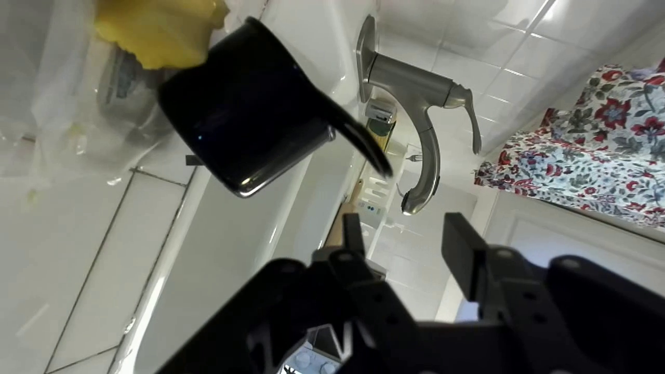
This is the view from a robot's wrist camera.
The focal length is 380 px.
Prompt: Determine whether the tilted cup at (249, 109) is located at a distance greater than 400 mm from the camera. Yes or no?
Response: no

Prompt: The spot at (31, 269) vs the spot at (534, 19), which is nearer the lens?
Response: the spot at (31, 269)

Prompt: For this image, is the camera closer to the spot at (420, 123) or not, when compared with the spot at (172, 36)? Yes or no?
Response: no

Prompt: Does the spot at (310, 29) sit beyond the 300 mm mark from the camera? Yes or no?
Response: yes

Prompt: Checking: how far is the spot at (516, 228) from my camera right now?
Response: around 1277 mm

